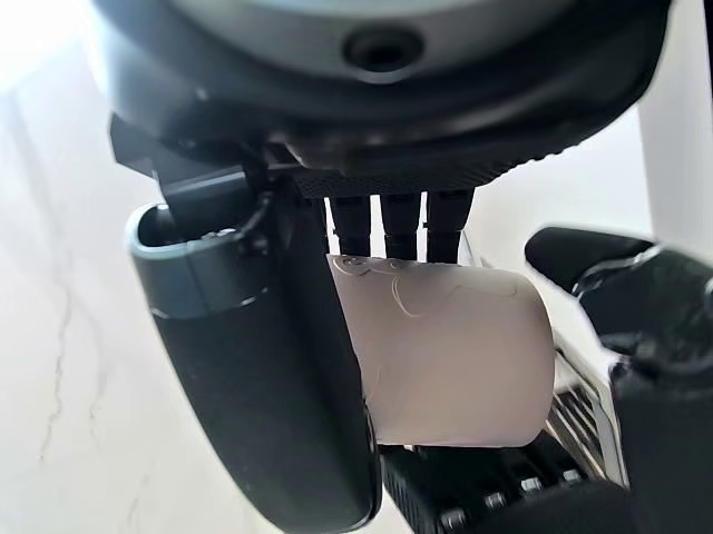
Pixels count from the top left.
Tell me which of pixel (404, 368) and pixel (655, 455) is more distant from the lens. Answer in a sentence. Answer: Pixel (404, 368) is the farther one.
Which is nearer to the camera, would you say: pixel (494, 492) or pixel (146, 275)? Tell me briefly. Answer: Closer: pixel (146, 275)
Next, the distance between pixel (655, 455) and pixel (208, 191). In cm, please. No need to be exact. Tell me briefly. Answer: Close to 11cm.
